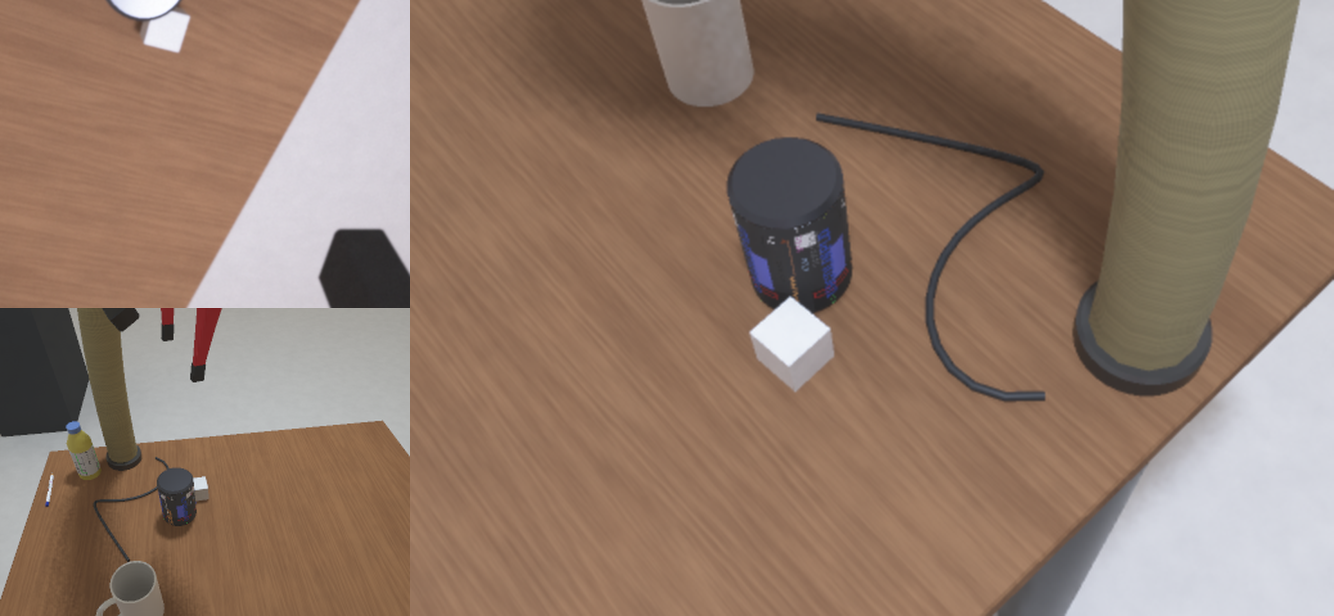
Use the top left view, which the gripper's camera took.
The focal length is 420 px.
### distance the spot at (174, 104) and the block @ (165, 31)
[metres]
0.106 metres.

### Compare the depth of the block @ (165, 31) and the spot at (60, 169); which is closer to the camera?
The block @ (165, 31).

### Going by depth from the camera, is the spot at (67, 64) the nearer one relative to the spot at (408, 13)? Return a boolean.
True

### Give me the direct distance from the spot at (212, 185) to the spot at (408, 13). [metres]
1.093 metres.

